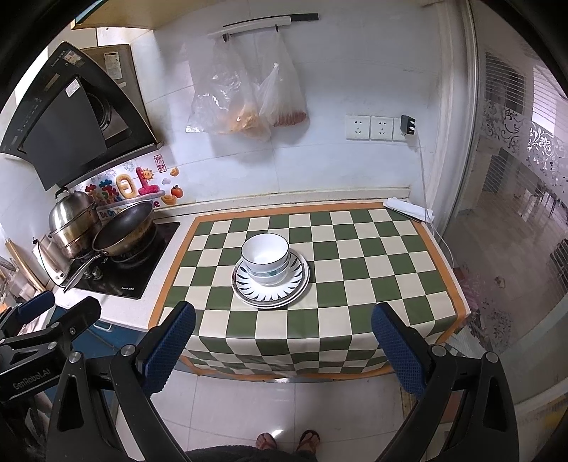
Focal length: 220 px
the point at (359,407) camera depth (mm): 837
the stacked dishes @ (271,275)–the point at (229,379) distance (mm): 931
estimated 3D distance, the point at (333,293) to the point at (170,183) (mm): 769
